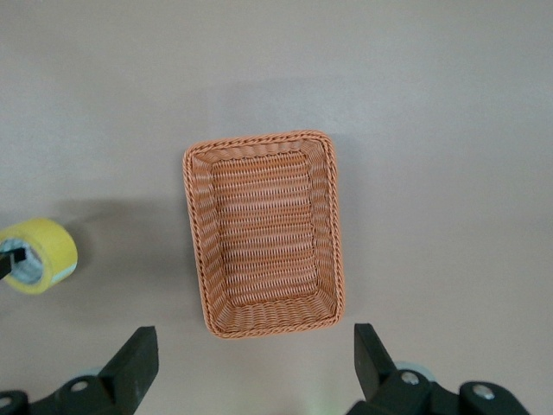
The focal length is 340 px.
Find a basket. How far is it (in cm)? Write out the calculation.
Pixel: (262, 194)
Endpoints: (255, 137), (280, 332)
Size in the image = sqrt((280 - 255)**2 + (332 - 137)**2) = 197 px
True size ~ 33.9 cm
Distance = focal length * true size / size in the image = 340 * 33.9 / 197 = 58.5 cm
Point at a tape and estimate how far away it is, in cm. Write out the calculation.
Pixel: (50, 250)
Endpoints: (26, 222), (48, 288)
Size in the image = sqrt((48 - 26)**2 + (288 - 222)**2) = 70 px
True size ~ 11.1 cm
Distance = focal length * true size / size in the image = 340 * 11.1 / 70 = 53.9 cm
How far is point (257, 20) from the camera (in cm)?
55.5
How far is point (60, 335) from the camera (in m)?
0.635
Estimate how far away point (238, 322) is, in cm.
60.6
